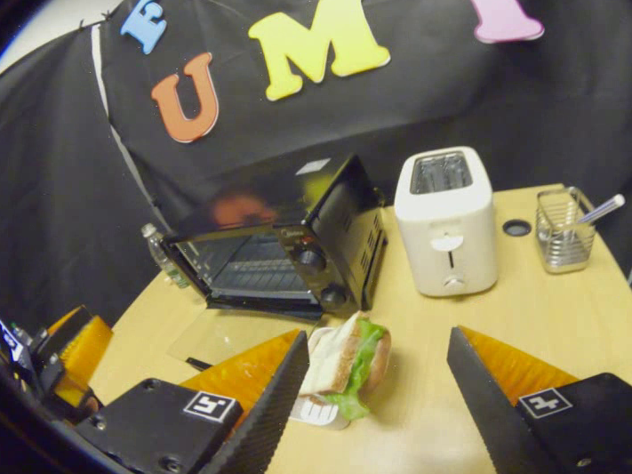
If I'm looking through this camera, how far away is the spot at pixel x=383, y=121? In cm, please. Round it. Roughly 62cm.
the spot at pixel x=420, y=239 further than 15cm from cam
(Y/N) Y.
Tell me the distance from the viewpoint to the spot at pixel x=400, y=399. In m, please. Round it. Roughly 0.25m.
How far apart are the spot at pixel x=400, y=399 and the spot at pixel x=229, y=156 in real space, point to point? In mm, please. Roughly 872mm.
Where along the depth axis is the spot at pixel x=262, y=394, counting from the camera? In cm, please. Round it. Roughly 9cm.
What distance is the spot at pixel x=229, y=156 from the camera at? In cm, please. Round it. Roughly 87cm.
